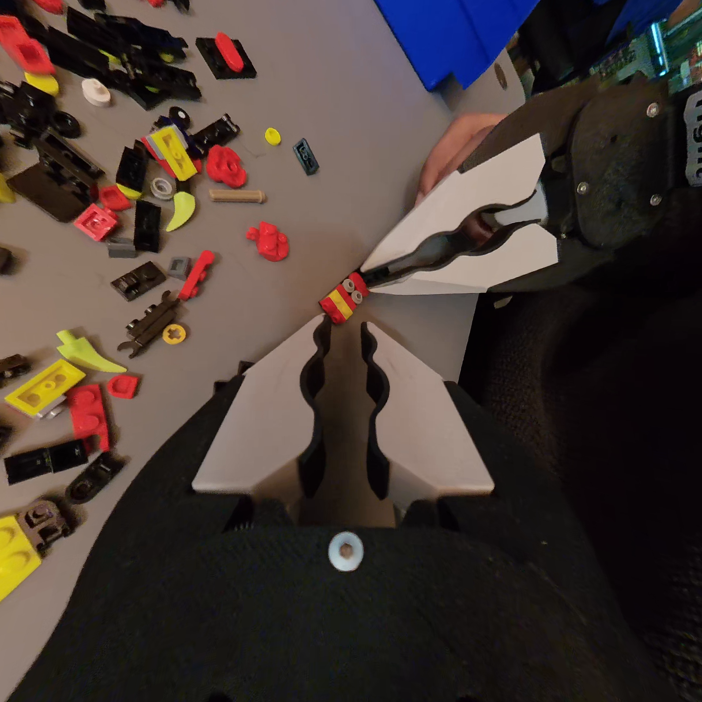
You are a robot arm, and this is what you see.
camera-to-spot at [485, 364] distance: 0.240 meters
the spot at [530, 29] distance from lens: 1.567 meters
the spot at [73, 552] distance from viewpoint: 0.091 meters
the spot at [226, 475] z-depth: 0.066 meters
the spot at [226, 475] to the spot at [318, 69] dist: 0.241 meters
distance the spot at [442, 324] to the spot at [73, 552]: 0.228 meters
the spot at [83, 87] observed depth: 0.107 meters
